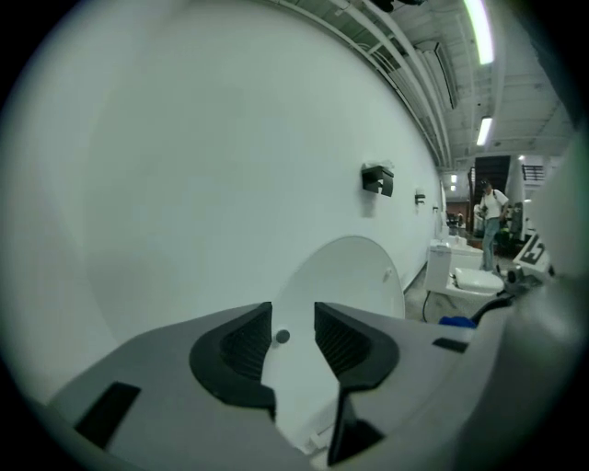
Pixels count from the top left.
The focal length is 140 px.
nearer to lens (pixel (288, 260) / pixel (243, 177)) ... Pixel (243, 177).
nearer to lens (pixel (415, 219) / pixel (249, 115)) ... Pixel (249, 115).
nearer to lens (pixel (213, 196) / pixel (342, 328)) ... Pixel (342, 328).
distance between pixel (213, 196) and pixel (415, 219) ... 1.78 m.
range to pixel (166, 250) ... 0.27 m.
spatial distance pixel (342, 328) to pixel (243, 177) ... 0.40 m.
3D distance between pixel (249, 115) and pixel (166, 250) ... 0.45 m.
